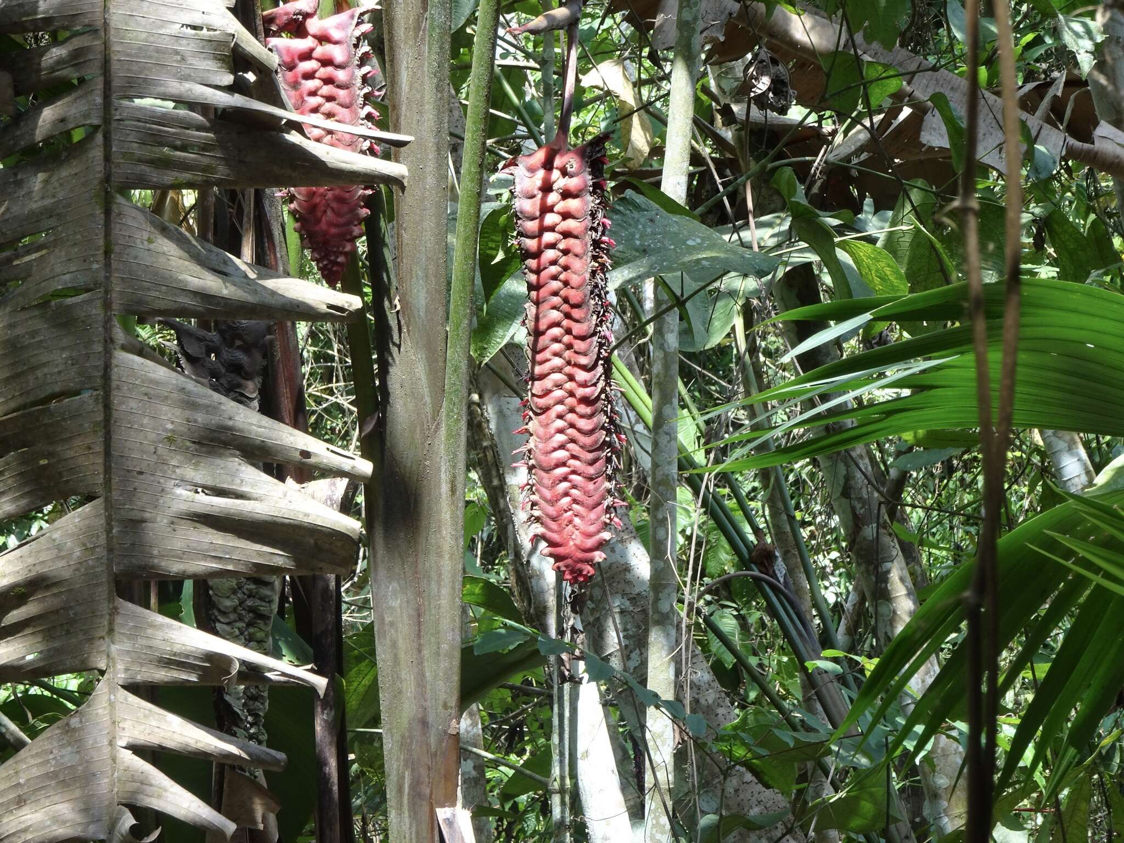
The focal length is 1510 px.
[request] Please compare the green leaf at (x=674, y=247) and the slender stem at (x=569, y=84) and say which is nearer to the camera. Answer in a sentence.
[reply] That's the slender stem.
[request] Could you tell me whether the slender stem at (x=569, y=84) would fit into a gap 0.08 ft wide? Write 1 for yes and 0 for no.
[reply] 1
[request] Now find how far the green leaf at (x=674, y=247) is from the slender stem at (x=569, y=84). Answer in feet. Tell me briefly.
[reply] roughly 1.2 ft
